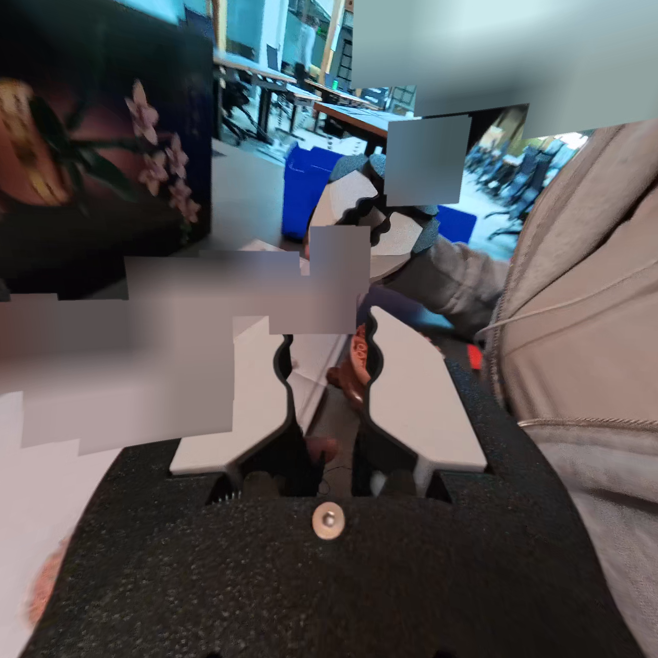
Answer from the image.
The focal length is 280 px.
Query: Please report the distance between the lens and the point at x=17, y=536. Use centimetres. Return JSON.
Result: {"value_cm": 12.6}
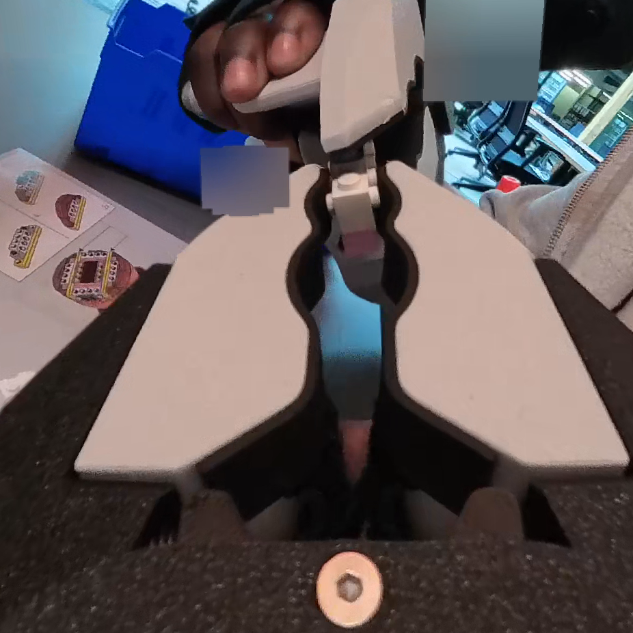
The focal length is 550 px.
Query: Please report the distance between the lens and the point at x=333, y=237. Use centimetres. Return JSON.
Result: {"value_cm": 12.6}
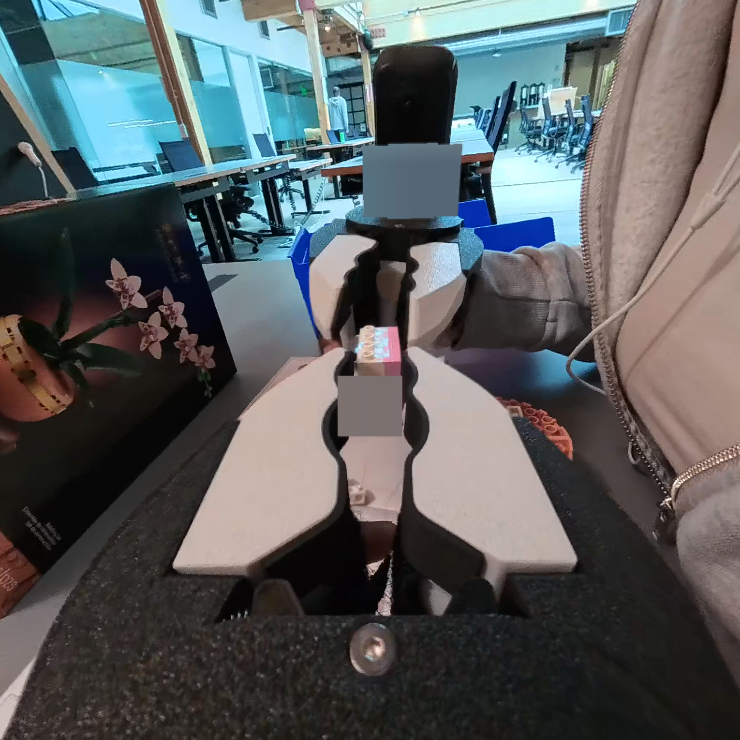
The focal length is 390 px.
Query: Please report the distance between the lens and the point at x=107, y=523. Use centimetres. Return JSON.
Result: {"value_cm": 26.6}
